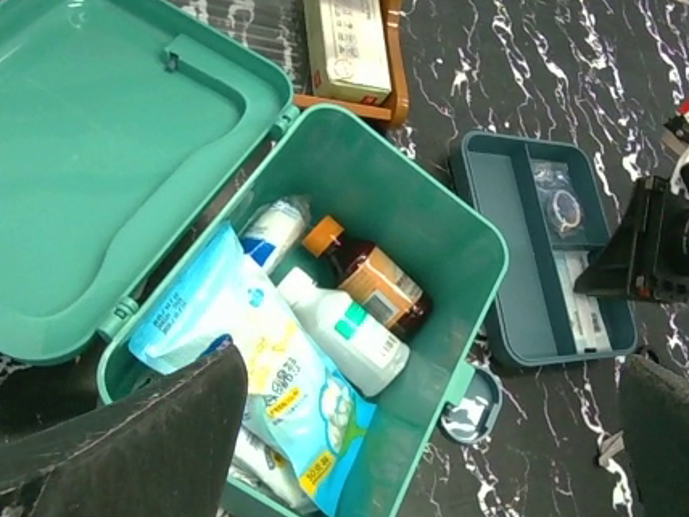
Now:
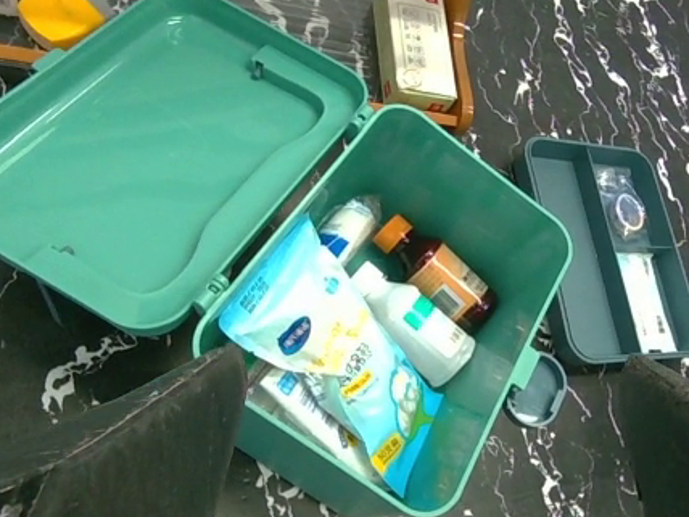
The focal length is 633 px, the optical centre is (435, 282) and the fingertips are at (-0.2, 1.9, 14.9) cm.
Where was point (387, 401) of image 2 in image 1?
[316, 418]
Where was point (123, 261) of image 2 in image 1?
[17, 280]
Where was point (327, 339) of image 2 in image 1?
[251, 355]
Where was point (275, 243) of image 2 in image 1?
[193, 256]
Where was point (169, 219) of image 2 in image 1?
[71, 232]
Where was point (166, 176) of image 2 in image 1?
[68, 181]
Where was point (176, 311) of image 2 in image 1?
[79, 337]
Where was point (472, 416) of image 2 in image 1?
[407, 426]
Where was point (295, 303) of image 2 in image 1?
[215, 320]
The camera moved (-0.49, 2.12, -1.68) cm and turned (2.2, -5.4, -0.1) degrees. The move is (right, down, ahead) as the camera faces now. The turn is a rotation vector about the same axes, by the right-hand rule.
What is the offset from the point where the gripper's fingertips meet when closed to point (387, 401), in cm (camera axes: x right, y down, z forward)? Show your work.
Match in image 1: (316, 418)
Lens distortion: small
Corrected for the turn = (316, 418) rotated by (-2.2, 5.4, 0.1) degrees = (376, 442)
Disparity in y = 442 - 401 = 41 px
Pixels from centre = 442 - 282 = 160 px
Depth = (focal length × move down - pixels from centre × move ahead) / disparity = (633 × 2.12 - 160 × (-1.68)) / 41 = (1341.96 - (-268.8)) / 41 = 1610.76 / 41 = 39.3 cm
Right of the camera = (x - centre x) × depth / focal length = (387 - 435) × 39.3 / 633 = -3.0 cm
Down from the camera = (y - centre y) × depth / focal length = (401 - 282) × 39.3 / 633 = 7.4 cm
From the fingertips = (right, down, depth) - fingertips = (-3.0, 7.4, 39.3) - (-0.2, 1.9, 14.9) = (-2.8, 5.5, 24.4) cm
Between the fingers? no
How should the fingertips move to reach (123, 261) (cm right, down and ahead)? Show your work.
Match in image 1: (17, 280)
Lens distortion: small
Corrected for the turn = (17, 280) rotated by (-2.2, 5.4, 0.1) degrees = (98, 303)
Disparity in y = 303 - 261 = 42 px
Pixels from centre = 303 - 282 = 21 px
Depth = (focal length × move down - pixels from centre × move ahead) / disparity = (633 × 2.12 - 21 × (-1.68)) / 42 = (1341.96 - (-35.28)) / 42 = 1377.24 / 42 = 32.8 cm
Right of the camera ≈ -16.4 cm
Down from the camera ≈ -1.1 cm
From the fingertips = (right, down, depth) - fingertips = (-16.4, -1.1, 32.8) - (-0.2, 1.9, 14.9) = (-16.2, -3.0, 17.9) cm
Between the fingers? no
